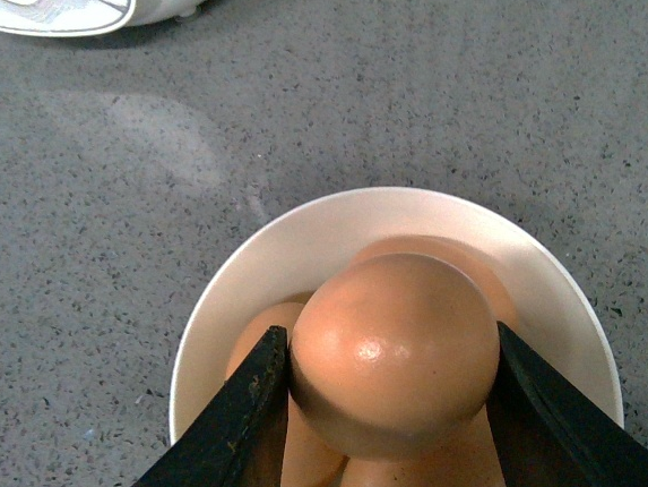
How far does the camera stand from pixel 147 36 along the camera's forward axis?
11.49 inches

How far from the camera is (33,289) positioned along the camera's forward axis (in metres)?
0.21

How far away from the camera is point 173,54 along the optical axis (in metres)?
0.28

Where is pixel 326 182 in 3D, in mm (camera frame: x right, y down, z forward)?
(1, -28, 210)

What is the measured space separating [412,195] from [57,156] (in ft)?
0.69

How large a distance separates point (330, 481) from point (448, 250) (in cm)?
7.4

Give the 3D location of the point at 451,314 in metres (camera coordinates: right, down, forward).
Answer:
(0.023, 0.013, 0.080)

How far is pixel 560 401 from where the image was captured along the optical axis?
7.2 centimetres

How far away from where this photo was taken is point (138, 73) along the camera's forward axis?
275 mm

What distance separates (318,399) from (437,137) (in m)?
0.16

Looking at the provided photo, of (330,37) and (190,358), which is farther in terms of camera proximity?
(330,37)

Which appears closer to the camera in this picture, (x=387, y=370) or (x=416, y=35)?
(x=387, y=370)

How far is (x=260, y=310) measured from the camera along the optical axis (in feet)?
0.48

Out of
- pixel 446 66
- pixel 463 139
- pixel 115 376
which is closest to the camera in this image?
pixel 115 376

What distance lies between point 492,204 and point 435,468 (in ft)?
0.38

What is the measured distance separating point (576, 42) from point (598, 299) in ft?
0.47

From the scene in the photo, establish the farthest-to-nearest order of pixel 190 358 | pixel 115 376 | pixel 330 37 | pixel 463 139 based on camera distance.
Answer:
pixel 330 37 → pixel 463 139 → pixel 115 376 → pixel 190 358

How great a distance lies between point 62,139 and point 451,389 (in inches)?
10.29

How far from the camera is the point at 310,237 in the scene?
0.15 m

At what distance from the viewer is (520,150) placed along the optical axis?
0.656ft

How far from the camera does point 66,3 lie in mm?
251

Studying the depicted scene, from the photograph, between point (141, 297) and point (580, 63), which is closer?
point (141, 297)

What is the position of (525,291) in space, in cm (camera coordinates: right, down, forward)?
(6.0, 1.4, 13.1)
